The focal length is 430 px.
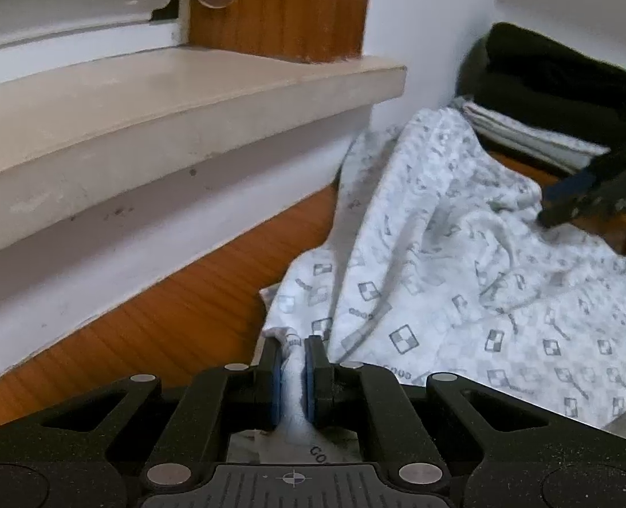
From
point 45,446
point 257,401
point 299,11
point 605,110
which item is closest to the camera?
point 45,446

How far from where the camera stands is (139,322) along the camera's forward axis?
0.684 feet

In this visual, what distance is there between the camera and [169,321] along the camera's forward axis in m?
0.213

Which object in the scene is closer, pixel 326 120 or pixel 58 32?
pixel 58 32

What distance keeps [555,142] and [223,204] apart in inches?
17.77

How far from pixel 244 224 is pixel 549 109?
456 millimetres

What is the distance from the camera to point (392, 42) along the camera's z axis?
372 mm

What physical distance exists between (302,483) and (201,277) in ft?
0.652

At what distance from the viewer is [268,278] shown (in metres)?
0.253

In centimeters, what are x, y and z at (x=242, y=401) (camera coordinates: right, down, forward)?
(-1.6, 3.4, 9.5)

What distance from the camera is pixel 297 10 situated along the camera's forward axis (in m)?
0.237

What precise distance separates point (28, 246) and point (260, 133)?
0.121 m

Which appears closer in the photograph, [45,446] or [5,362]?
[45,446]

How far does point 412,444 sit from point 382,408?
1.4 cm

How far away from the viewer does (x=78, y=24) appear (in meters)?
0.209

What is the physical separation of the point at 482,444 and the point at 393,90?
0.298 m

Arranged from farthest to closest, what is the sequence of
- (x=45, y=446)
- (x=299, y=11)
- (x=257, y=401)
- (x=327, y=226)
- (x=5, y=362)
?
(x=327, y=226) → (x=299, y=11) → (x=5, y=362) → (x=257, y=401) → (x=45, y=446)

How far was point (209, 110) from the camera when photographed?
16.7cm

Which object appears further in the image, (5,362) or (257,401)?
(5,362)

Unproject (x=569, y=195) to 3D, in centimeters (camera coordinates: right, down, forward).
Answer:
(20.1, -4.4, 29.1)

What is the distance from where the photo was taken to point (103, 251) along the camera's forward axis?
195 mm

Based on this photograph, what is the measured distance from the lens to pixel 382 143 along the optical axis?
1.187ft

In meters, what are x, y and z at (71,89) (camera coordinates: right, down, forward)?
(-0.115, -0.078, 0.171)
